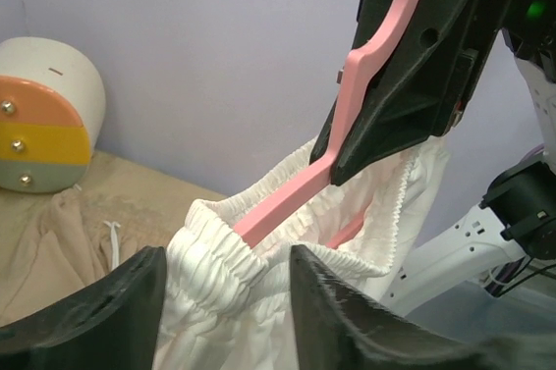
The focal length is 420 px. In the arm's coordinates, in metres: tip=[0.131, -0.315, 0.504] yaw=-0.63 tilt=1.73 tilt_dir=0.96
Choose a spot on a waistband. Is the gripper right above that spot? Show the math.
Waistband: pixel (218, 263)
Going straight down, the gripper lands at: (221, 295)
Gap right in the image ≈ -0.002 m
Gap up in the image ≈ 0.008 m
Image right, in the arm's axes = (cos(yaw), sin(yaw)) = (cos(-0.63), sin(-0.63)) = (0.808, -0.589)
Image up, in the arm's axes = (-sin(yaw), cos(yaw)) = (0.589, 0.808)
Move = gap right * image right + gap up * image up = -0.002 * (0.808, -0.589) + 0.008 * (0.589, 0.808) = (0.003, 0.008) m
New position = tip + move = (0.131, -0.315) + (0.003, 0.008) = (0.134, -0.307) m
Distance to move = sqrt(0.003^2 + 0.008^2) = 0.009 m
Lined up (within 0.02 m)? 0.009 < 0.02, so yes
